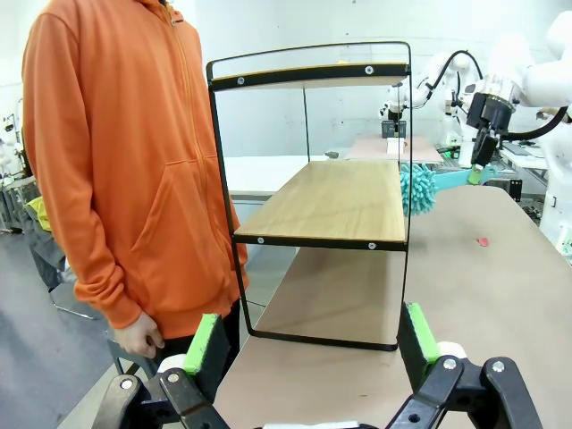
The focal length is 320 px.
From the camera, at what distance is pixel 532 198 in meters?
3.008

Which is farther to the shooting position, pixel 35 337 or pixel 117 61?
pixel 35 337

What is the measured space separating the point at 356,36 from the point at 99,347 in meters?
3.591

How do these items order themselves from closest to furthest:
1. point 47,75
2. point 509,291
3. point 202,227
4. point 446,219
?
point 47,75, point 509,291, point 202,227, point 446,219

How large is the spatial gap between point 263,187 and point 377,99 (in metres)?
2.646

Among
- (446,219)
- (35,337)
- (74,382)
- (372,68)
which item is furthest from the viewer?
(35,337)

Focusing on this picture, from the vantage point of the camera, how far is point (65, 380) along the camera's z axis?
1.281 metres

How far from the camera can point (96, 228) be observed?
47.5 cm

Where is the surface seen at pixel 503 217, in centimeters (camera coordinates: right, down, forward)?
(56.8, -3.5, 74.2)

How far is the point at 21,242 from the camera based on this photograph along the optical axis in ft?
10.080

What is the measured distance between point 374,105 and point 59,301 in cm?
349.7

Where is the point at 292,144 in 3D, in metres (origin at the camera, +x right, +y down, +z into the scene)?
(-0.001, -0.995, 3.626)

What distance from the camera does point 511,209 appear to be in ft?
2.583

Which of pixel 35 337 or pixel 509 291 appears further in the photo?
pixel 35 337

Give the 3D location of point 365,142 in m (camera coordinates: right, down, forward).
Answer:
(0.541, -0.651, 2.282)

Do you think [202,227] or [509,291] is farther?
[202,227]

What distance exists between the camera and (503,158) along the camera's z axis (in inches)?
78.50

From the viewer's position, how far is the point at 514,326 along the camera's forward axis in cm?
38.9

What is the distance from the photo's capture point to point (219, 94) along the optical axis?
2.027 meters

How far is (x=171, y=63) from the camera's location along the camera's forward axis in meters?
0.531

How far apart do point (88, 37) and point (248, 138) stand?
2.211 m

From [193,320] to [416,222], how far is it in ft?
1.840

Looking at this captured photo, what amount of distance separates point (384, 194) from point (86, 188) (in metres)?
0.476
